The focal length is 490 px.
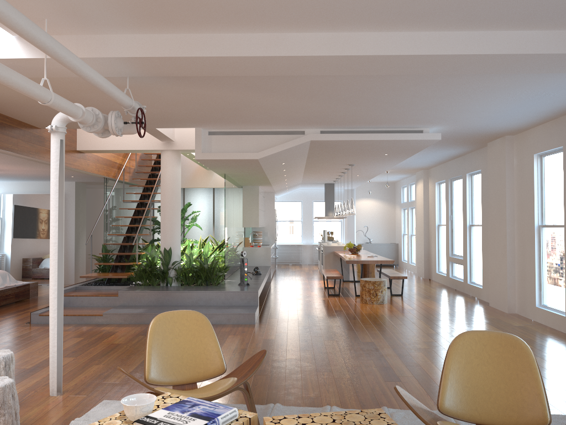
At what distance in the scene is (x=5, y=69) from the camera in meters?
2.85

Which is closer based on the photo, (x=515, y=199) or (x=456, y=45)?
(x=456, y=45)

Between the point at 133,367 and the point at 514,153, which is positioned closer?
the point at 133,367

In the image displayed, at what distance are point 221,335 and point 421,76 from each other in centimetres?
376

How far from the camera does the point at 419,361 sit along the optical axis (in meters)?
4.86

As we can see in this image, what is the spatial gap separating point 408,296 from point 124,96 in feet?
22.2

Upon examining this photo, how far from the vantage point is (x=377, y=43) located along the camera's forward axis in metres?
3.67

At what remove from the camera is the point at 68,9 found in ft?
10.7

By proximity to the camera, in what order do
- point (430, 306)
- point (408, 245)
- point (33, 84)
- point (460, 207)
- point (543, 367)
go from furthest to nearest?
point (408, 245)
point (460, 207)
point (430, 306)
point (543, 367)
point (33, 84)

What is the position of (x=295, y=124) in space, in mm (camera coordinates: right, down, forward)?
(167, -1187, 6599)

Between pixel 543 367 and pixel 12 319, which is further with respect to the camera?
pixel 12 319

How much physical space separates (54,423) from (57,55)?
2.44m

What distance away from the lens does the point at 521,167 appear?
7.25 meters

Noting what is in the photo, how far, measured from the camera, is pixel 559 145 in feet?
20.4

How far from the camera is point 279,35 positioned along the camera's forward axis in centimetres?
368

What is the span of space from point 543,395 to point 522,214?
525 centimetres

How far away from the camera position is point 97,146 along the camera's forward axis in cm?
799

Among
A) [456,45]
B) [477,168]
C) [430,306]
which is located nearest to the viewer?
[456,45]

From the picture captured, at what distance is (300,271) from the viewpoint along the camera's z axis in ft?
45.7

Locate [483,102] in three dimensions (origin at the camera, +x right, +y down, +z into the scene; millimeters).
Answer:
(2231, -1218, 5444)

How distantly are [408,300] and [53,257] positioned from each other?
21.1 ft

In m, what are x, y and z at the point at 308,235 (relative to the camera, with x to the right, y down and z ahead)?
(0.86, 0.78, 16.69)

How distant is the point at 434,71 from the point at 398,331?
3461 mm
